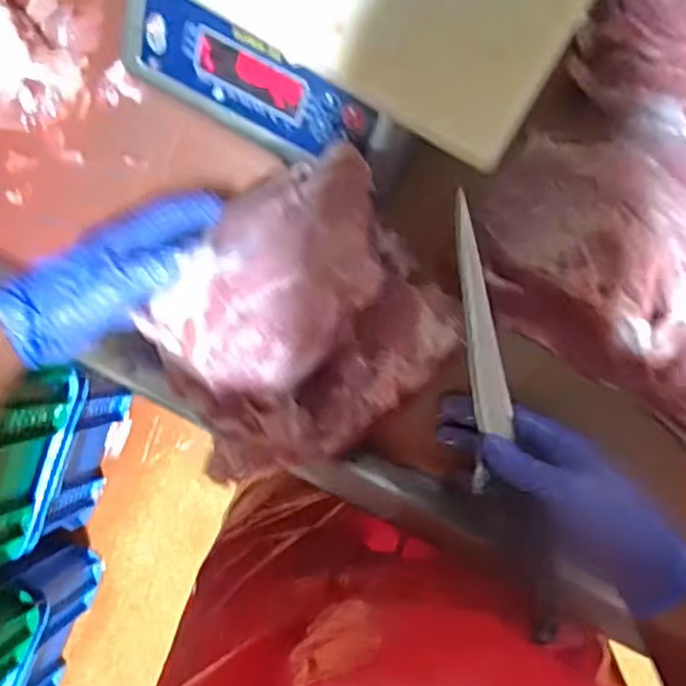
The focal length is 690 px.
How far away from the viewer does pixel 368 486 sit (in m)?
0.530

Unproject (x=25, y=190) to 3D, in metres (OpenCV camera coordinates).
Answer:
(-0.255, -0.122, 0.564)

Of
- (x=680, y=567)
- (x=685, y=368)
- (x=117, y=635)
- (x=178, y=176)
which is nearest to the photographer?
(x=680, y=567)

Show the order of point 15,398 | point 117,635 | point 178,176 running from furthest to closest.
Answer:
1. point 117,635
2. point 15,398
3. point 178,176

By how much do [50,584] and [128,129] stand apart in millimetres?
993

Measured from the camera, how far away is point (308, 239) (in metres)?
0.427

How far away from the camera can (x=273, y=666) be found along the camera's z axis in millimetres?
334

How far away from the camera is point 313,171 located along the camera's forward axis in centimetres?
49.8

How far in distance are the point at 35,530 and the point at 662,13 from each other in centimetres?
118.3

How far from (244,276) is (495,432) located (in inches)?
7.45

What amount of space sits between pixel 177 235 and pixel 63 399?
79.4 cm

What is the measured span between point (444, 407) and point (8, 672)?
998 millimetres

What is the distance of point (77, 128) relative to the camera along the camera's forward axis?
0.559 m

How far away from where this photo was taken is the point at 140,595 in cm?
137.5

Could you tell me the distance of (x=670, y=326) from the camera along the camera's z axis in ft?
1.493

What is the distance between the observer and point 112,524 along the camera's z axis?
141.2 centimetres

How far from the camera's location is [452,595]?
43.4 cm

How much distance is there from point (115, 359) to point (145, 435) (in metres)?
0.940

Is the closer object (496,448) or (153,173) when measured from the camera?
(496,448)

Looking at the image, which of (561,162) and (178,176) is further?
(178,176)

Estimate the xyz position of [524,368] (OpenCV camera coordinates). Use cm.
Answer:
(15.3, 2.2, 57.9)

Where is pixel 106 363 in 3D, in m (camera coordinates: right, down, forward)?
(-0.182, 0.016, 0.533)

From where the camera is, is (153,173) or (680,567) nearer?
(680,567)
